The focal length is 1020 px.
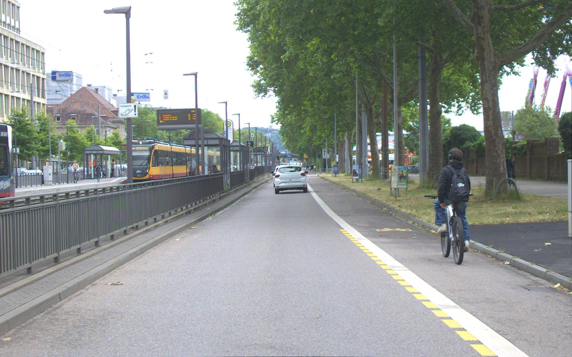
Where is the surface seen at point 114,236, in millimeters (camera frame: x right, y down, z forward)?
(-2880, 1046, 17340)

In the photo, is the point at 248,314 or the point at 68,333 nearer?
the point at 68,333

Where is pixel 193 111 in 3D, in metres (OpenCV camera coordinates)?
(-3.41, -2.37, 38.49)

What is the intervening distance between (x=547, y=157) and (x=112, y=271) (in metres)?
52.2

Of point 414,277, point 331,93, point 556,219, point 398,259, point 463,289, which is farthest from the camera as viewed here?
point 331,93

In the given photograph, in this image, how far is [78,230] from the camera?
1457 centimetres

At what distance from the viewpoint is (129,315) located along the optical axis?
10.5 m

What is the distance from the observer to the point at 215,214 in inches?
1234

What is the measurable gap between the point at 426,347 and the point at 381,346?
39 centimetres

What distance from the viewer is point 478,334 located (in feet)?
31.1

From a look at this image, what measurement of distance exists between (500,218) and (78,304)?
16944 mm

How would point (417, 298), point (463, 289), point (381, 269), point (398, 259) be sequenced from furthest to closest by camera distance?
point (398, 259)
point (381, 269)
point (463, 289)
point (417, 298)

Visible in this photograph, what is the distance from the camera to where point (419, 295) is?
12.5 metres

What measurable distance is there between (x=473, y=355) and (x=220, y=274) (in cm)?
677

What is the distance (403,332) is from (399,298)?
2.48 meters

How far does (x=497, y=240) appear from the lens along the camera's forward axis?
65.6 ft

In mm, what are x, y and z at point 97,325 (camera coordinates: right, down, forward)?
(-1810, 1455, 9889)

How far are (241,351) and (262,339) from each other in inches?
21.7

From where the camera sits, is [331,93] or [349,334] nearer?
[349,334]

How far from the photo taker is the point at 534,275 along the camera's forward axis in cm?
1509

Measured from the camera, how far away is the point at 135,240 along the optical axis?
61.4ft

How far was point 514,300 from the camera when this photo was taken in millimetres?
12244
